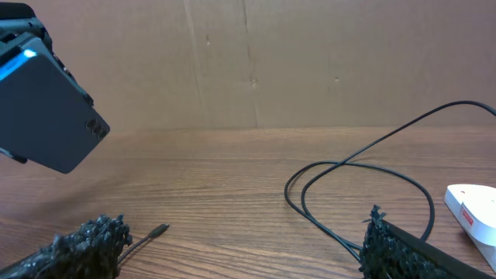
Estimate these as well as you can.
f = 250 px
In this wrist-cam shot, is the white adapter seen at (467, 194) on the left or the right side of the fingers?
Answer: Right.
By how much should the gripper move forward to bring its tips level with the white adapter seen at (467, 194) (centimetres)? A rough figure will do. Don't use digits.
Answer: Nineteen centimetres.
